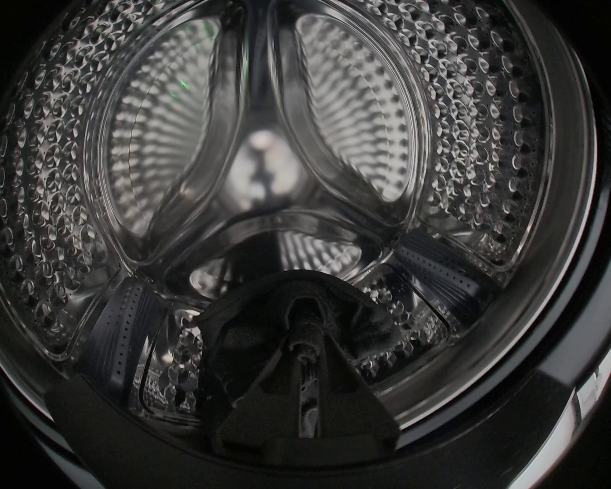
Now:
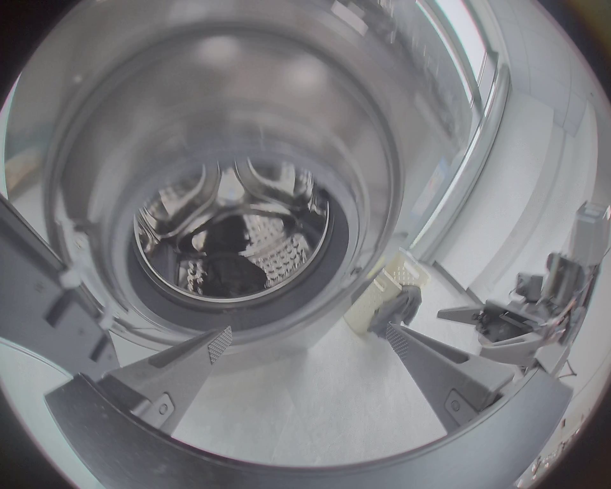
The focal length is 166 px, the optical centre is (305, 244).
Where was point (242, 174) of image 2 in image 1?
[294, 130]
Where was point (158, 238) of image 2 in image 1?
[132, 265]
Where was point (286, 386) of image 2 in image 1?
out of view
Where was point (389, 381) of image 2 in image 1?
out of view
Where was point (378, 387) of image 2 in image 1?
out of view
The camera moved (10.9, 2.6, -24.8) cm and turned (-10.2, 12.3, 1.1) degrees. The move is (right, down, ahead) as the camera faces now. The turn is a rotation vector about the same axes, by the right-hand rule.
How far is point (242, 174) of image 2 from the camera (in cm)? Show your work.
In image 1: (294, 130)
Lens distortion: too large to triangulate
Depth by eye ≈ 37.1 cm
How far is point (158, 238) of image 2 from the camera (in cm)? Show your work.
In image 1: (132, 265)
Lens distortion: too large to triangulate
Depth by eye ≈ 37.1 cm
